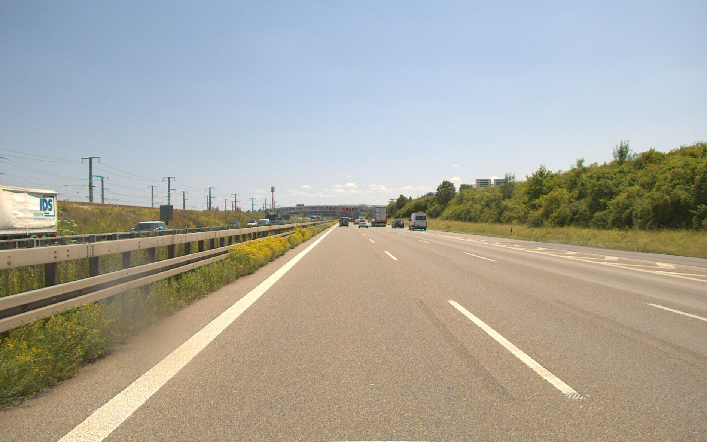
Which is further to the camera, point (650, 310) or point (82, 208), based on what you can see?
point (82, 208)

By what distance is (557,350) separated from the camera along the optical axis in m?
7.03

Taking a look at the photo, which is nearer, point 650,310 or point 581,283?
point 650,310

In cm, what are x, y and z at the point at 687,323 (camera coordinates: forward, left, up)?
(898, -497, -145)

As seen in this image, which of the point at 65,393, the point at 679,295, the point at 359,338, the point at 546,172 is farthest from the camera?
the point at 546,172

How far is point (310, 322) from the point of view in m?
8.86

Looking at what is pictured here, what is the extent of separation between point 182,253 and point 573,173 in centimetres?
5856

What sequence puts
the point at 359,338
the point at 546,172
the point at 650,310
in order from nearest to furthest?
the point at 359,338
the point at 650,310
the point at 546,172

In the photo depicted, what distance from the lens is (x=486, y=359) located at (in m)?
6.64

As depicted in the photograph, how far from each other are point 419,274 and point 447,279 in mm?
1480

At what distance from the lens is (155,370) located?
234 inches

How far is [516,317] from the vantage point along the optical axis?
9.35 m

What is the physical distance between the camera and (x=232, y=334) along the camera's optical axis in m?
7.84

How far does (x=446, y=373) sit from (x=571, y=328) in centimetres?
325

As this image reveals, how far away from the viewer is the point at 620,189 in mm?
50664

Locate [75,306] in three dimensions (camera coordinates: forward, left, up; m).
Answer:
(6.75, 3.10, -0.91)

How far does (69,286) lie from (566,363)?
5573 mm

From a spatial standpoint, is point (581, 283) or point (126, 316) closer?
point (126, 316)

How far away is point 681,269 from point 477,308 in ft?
38.2

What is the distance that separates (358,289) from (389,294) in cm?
102

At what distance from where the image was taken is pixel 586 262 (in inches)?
844

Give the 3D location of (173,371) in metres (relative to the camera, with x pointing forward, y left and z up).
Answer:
(5.93, 1.76, -1.40)

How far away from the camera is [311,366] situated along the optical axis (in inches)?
243
